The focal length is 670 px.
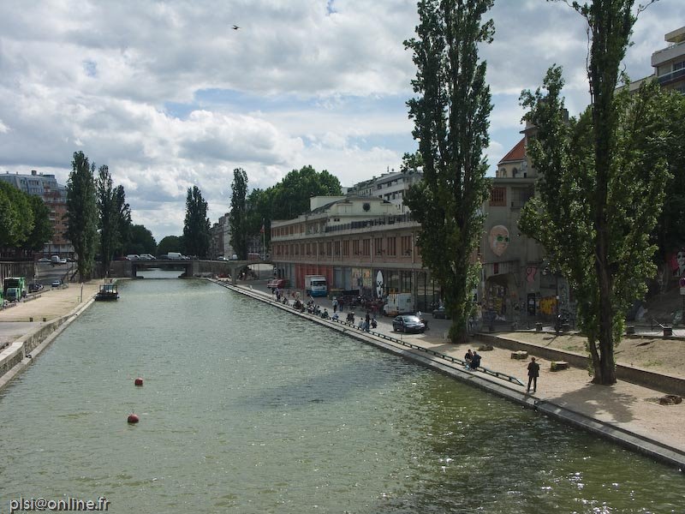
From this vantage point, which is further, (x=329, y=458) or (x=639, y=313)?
(x=639, y=313)

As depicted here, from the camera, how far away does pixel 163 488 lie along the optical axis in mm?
20438

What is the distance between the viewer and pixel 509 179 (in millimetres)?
56906

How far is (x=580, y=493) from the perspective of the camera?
19.6m

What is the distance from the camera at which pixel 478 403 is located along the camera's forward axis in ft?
100

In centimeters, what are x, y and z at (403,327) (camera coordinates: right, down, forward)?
(474, 547, 5212)

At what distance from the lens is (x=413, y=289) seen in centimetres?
6775

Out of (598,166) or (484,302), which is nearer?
(598,166)

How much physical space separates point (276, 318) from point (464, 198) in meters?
31.0

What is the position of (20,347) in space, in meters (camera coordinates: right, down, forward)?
(-20.65, 5.80, 43.22)

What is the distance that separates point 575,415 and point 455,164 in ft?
77.0

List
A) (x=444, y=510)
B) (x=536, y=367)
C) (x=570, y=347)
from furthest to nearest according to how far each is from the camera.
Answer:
1. (x=570, y=347)
2. (x=536, y=367)
3. (x=444, y=510)

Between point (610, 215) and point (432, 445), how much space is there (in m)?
14.6

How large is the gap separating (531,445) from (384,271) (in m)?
51.3

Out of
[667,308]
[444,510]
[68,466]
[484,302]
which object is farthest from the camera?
[484,302]

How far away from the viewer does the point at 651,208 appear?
1227 inches

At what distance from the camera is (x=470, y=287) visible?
46.2 m

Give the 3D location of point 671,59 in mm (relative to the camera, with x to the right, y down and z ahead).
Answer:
(33850, -20292, 69188)

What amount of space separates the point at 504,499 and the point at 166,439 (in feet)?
42.9

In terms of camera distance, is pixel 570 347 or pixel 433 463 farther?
pixel 570 347

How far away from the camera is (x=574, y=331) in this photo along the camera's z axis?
44938 mm

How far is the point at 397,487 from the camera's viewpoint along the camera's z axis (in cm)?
2038

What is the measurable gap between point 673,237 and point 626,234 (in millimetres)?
20891
